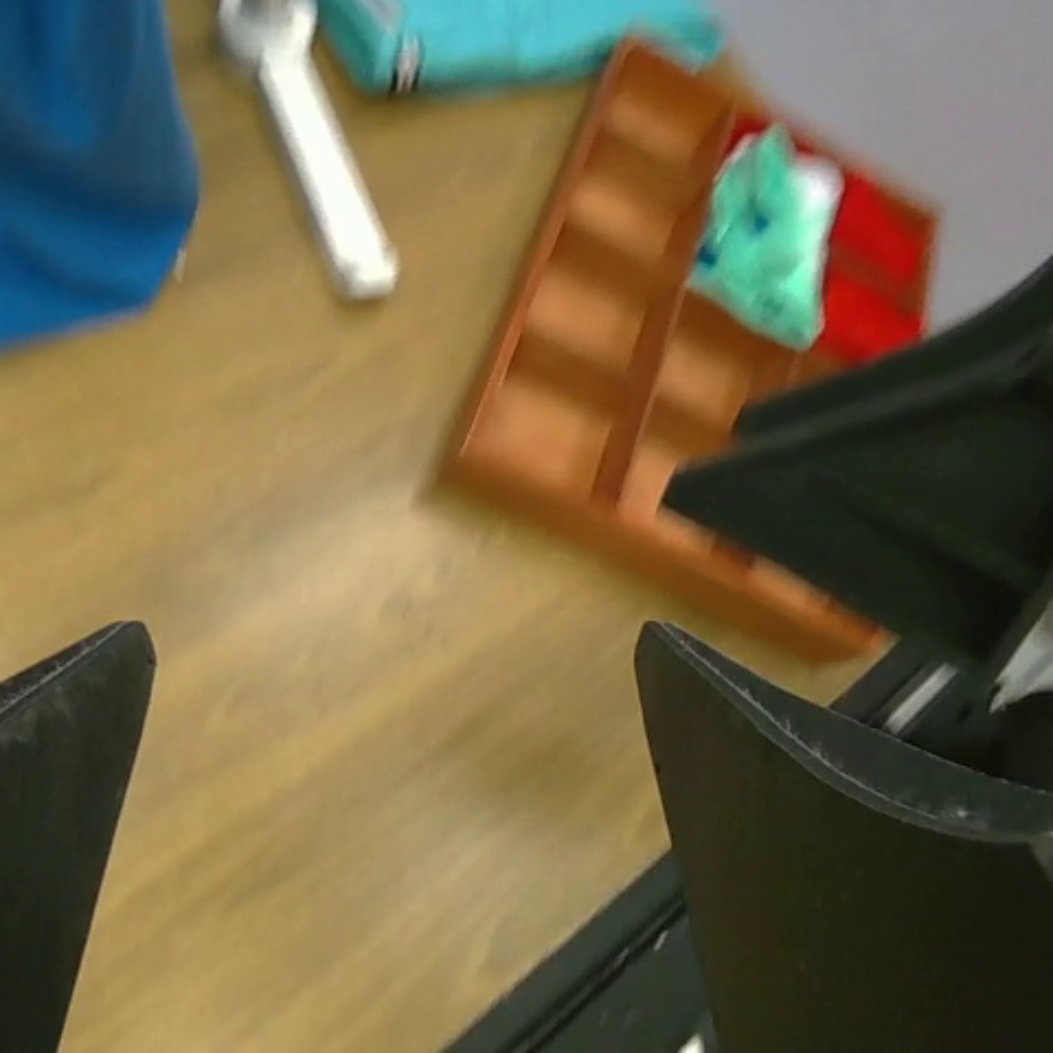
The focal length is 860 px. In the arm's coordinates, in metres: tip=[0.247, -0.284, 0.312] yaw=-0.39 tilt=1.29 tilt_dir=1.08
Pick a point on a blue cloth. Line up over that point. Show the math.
Blue cloth: at (40, 218)
Where the gripper would land: (219, 802)
Gap right in the picture ≈ -0.115 m
Gap up in the picture ≈ 0.258 m
Picture right, in the arm's axes = (cos(yaw), sin(yaw)) = (cos(-0.39), sin(-0.39)) = (0.925, -0.380)
Picture up, in the arm's axes = (-sin(yaw), cos(yaw)) = (0.380, 0.925)
Move = gap right × picture right + gap up × picture up = -0.115 × (0.925, -0.380) + 0.258 × (0.380, 0.925) = (-0.008, 0.282) m
Goal = tip + move = (0.247, -0.284) + (-0.008, 0.282) = (0.239, -0.002) m
Length of the move = √((-0.008)² + 0.282²) = 0.282 m
Lined up before moving (within 0.02 m)? 0.282 ≥ 0.02, so no
